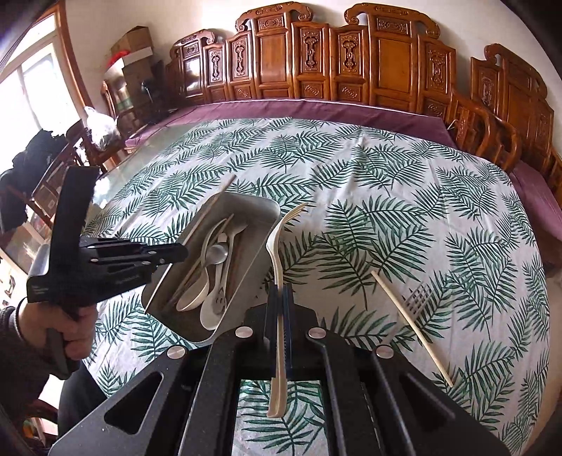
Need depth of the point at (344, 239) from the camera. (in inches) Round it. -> I'd estimate 12 inches.
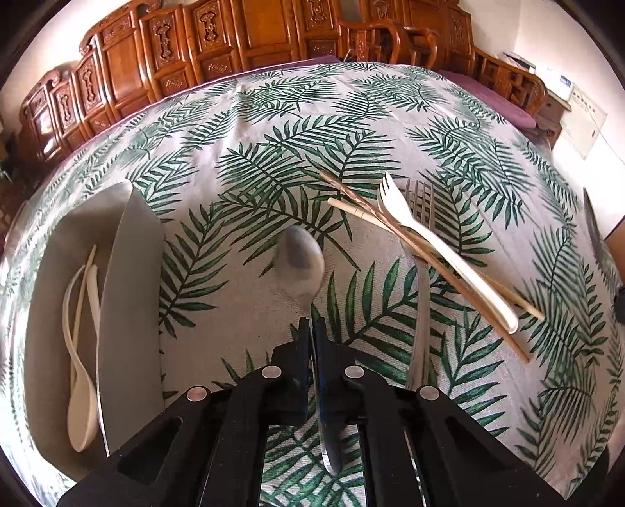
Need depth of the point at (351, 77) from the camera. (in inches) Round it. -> I'd estimate 13 inches.
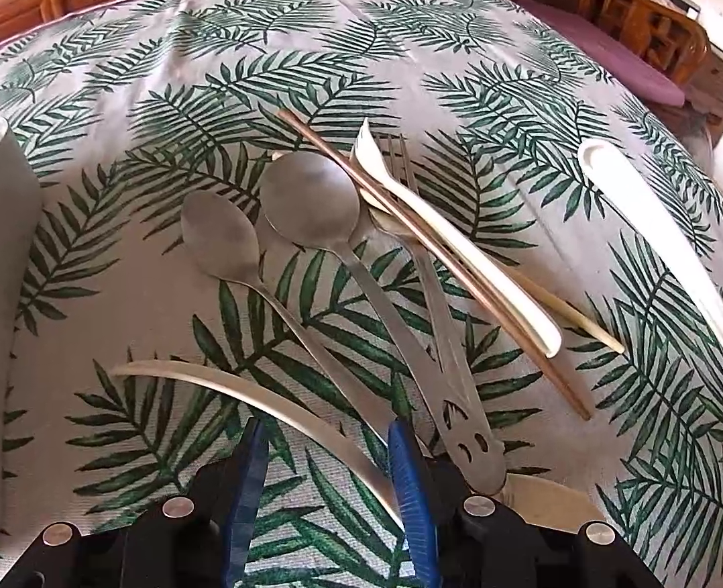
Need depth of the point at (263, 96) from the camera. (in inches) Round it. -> I'd estimate 9 inches.
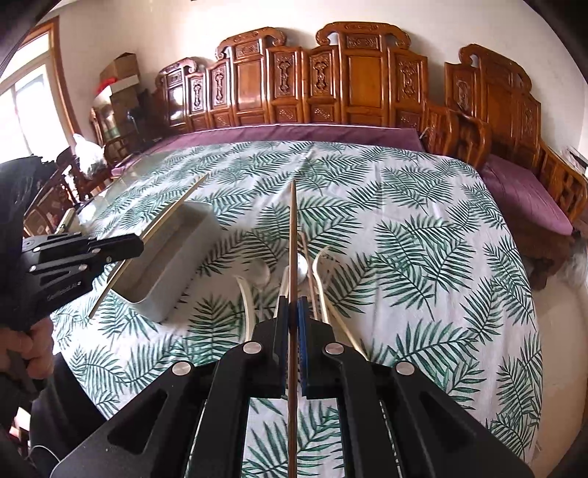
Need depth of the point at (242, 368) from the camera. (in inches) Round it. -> I'd estimate 3 inches.
